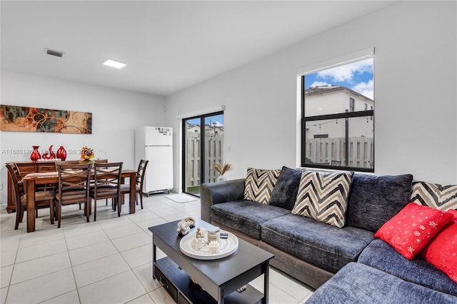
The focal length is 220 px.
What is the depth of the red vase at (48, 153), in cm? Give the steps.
Endpoints: (50, 145), (50, 159)
Real size ≈ 27.9 cm
Apparent size = 159 - 145 = 14 px
Depth = focal length * real size / apparent size = 220 * 27.9 / 14 = 438.4 cm
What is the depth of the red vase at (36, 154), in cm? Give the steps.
Endpoints: (35, 145), (35, 161)
Real size ≈ 28.9 cm
Apparent size = 161 - 145 = 16 px
Depth = focal length * real size / apparent size = 220 * 28.9 / 16 = 397.4 cm
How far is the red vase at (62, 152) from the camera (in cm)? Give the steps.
Endpoints: (61, 145), (61, 160)
Real size ≈ 29.7 cm
Apparent size = 160 - 145 = 15 px
Depth = focal length * real size / apparent size = 220 * 29.7 / 15 = 435.6 cm
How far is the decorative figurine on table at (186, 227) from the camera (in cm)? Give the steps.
Endpoints: (193, 218), (178, 233)
Real size ≈ 18.2 cm
Apparent size = sqrt((193 - 178)^2 + (233 - 218)^2) = 21 px
Depth = focal length * real size / apparent size = 220 * 18.2 / 21 = 190.7 cm
